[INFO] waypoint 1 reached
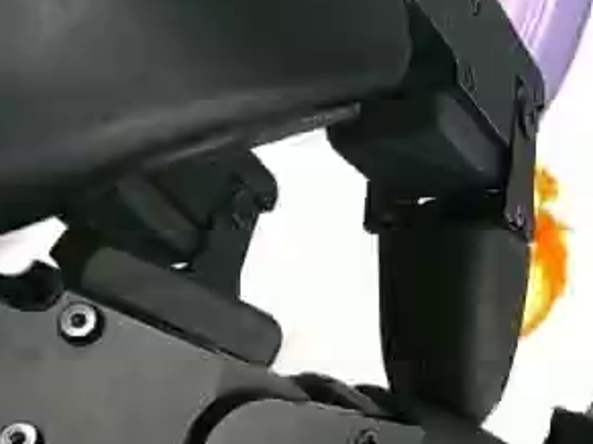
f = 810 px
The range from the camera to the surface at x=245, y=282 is 312 millimetres.
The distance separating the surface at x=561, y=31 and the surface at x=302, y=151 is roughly 174 millimetres.
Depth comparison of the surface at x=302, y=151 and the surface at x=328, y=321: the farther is the surface at x=328, y=321.
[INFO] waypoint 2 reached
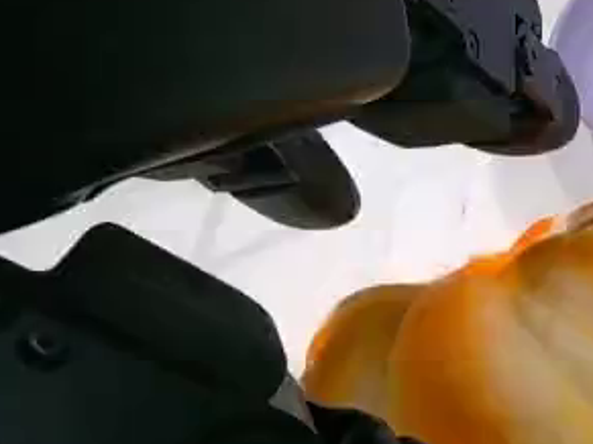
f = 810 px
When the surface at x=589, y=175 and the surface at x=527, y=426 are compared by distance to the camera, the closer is the surface at x=527, y=426.
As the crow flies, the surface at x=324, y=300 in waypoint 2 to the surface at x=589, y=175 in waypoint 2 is 99 millimetres.
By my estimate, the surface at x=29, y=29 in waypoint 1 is 61 millimetres from the camera.
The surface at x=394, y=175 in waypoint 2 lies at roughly 327 millimetres from the camera.
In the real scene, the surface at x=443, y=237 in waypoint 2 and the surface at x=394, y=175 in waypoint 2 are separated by 61 millimetres, point to point.
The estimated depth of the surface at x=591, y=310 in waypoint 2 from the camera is 144 millimetres.
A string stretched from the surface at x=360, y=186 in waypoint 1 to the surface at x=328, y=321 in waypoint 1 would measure 63 millimetres.
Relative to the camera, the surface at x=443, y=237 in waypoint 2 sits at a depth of 272 millimetres.
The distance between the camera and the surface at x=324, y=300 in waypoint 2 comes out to 282 millimetres.
